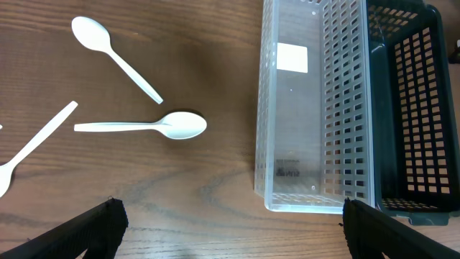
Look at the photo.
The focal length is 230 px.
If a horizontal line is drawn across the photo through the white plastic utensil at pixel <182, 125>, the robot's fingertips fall below it.
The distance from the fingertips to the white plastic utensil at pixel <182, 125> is 23 centimeters.
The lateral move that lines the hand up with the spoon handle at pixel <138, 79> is 13 centimeters left.
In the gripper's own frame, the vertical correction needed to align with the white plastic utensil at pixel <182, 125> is 6 centimeters down.
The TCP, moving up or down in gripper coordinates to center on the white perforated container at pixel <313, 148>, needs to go 11 centimeters down.
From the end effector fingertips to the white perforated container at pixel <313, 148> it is 29 centimeters.
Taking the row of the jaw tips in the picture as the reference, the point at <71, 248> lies below it.
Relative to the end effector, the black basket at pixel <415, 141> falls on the right.
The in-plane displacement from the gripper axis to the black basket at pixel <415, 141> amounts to 28 centimeters right and 10 centimeters down.
